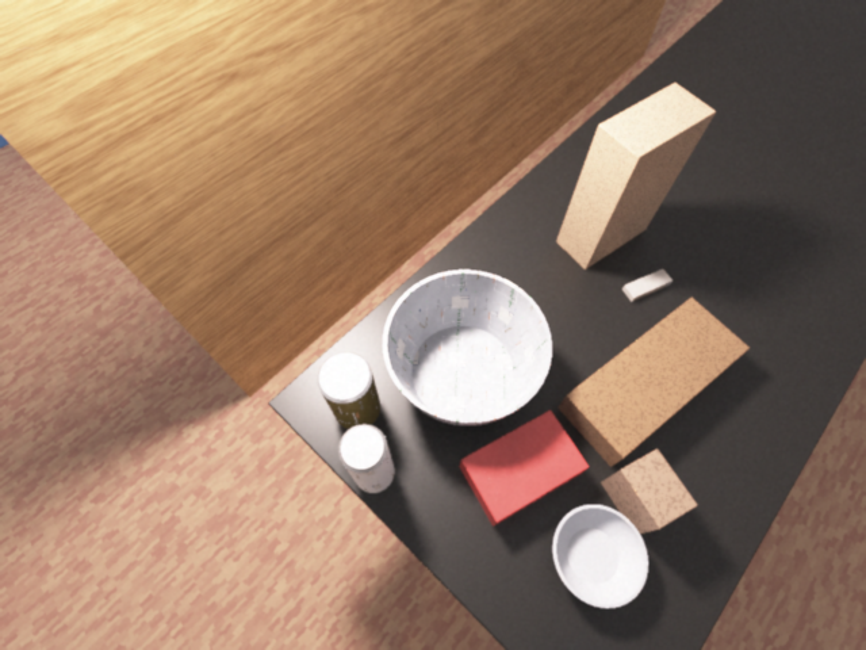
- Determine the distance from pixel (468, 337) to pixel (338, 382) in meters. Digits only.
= 0.234
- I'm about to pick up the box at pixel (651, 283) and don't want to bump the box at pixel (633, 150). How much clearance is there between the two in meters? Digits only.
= 0.062
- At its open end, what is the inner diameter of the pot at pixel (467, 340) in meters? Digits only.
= 0.205
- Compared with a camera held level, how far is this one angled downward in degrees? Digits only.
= 62
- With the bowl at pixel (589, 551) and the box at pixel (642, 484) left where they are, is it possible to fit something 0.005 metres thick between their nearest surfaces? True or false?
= True
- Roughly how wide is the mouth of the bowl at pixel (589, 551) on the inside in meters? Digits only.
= 0.103
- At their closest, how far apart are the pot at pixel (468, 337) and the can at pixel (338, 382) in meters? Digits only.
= 0.019
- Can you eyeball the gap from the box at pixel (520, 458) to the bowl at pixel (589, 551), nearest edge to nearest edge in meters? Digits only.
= 0.032
